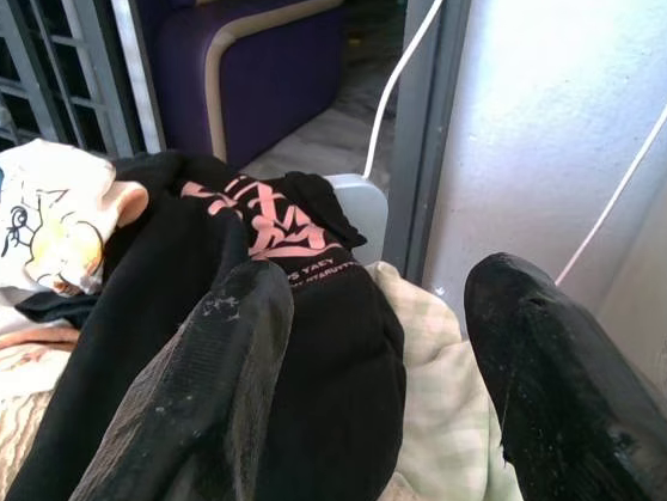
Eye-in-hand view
Q1. What's the depth to the surface at column 466, row 245? Answer in a sentence.
A1. It's about 92.0 centimetres away.

Q2. Tell me how far it is between the pale green-checked cloth near column 442, row 413 and the surface at column 466, row 245. Tell me briefly.
A2. Roughly 72.1 centimetres in a straight line.

Q3. distance camera the surface at column 426, row 173
Answer in a sentence.
A3. The surface at column 426, row 173 sits about 84.4 centimetres away.

Q4. Which is farther out, the pale green-checked cloth near column 442, row 413 or the surface at column 317, row 260? Answer in a sentence.
A4. The farther one is the surface at column 317, row 260.

Q5. Tell which is farther away: the surface at column 381, row 422 or the surface at column 568, row 496. Tell me briefly.
A5. Probably the surface at column 381, row 422.

